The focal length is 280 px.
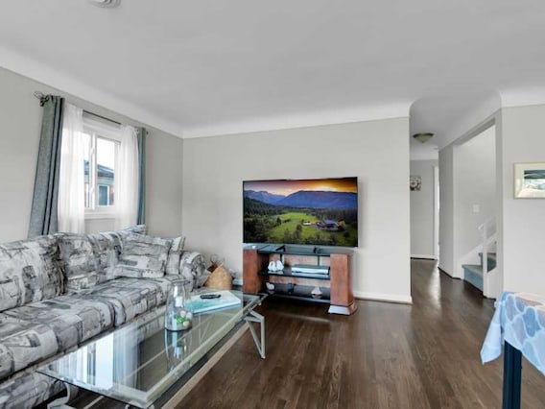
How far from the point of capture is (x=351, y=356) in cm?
218

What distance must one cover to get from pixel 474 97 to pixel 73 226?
4576 millimetres

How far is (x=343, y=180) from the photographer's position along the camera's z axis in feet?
11.1

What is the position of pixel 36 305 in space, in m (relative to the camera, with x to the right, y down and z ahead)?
(-1.71, 0.73, 1.99)

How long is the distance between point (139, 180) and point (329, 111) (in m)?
2.62

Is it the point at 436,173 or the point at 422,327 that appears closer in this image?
the point at 422,327

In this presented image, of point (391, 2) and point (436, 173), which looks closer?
point (391, 2)

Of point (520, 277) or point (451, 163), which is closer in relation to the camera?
point (520, 277)

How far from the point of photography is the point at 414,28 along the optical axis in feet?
6.50

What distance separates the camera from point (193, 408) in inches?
63.3

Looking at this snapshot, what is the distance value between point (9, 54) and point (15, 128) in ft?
1.94

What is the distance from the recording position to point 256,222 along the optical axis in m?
3.76

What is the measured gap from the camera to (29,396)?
1476 mm

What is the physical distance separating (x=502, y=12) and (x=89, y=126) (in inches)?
147

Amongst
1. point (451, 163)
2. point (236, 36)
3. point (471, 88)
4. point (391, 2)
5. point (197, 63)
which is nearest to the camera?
point (391, 2)

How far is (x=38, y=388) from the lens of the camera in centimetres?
153

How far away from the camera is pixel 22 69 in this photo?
2.36m

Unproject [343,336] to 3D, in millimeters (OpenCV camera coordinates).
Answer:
(649, 1201, 2533)

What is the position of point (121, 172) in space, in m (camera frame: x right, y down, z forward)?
(-1.85, -0.39, 3.36)

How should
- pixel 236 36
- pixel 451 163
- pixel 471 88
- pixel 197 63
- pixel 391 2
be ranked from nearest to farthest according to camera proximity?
pixel 391 2, pixel 236 36, pixel 197 63, pixel 471 88, pixel 451 163

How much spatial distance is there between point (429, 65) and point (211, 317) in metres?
2.81

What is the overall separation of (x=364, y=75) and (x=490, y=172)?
3.38 m

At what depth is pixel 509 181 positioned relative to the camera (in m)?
3.10
